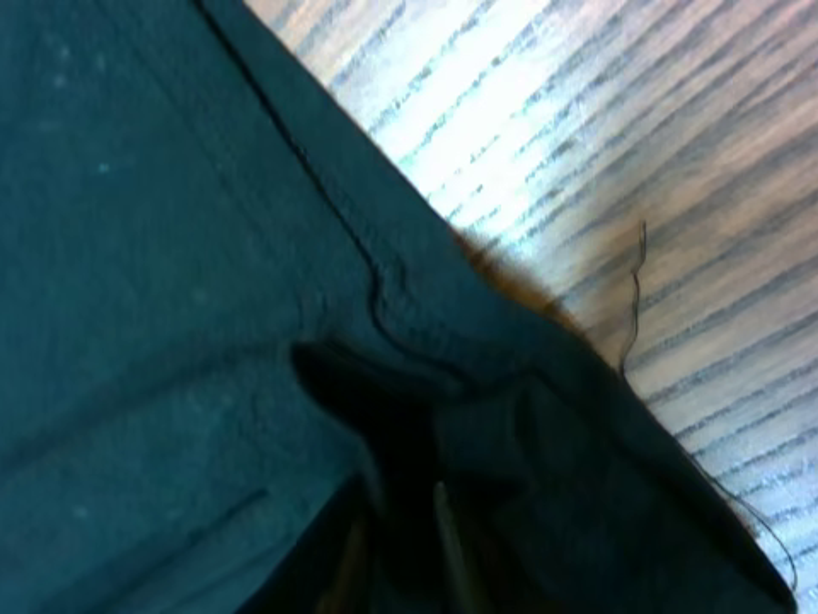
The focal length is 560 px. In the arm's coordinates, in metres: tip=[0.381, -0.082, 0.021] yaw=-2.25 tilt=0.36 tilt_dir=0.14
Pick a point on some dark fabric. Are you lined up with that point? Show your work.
Dark fabric: pixel (142, 222)
Going straight down, the gripper lands at: (430, 448)
Gap right in the picture ≈ -0.071 m
Gap up in the picture ≈ 0.047 m
Picture right, in the arm's axes = (cos(yaw), sin(yaw)) = (cos(-2.25), sin(-2.25)) = (-0.628, -0.778)
Picture up, in the arm's axes = (-sin(yaw), cos(yaw)) = (0.778, -0.628)
Move = gap right × picture right + gap up × picture up = -0.071 × (-0.628, -0.778) + 0.047 × (0.778, -0.628) = (0.081, 0.026) m
Goal = tip + move = (0.381, -0.082) + (0.081, 0.026) = (0.462, -0.056) m
Distance to move = √(0.081² + 0.026²) = 0.085 m
Lined up (within 0.02 m)? 0.085 ≥ 0.02, so no
